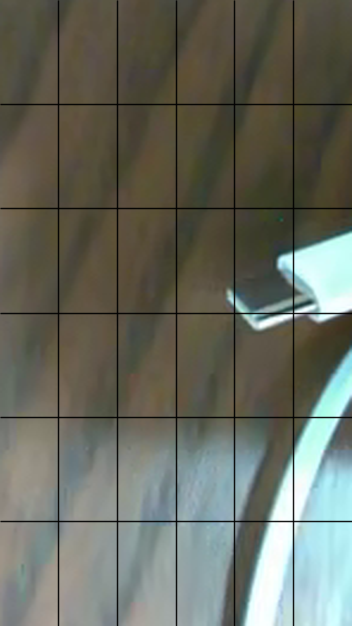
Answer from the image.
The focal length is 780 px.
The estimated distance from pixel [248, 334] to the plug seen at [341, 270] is 1.3cm.
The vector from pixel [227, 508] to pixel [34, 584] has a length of 2.2cm.
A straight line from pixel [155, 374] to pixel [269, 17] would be 4.3cm long.
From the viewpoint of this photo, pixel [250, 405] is 8.9cm away.
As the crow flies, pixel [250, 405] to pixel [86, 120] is 3.7cm.
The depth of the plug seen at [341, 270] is 8.6cm.
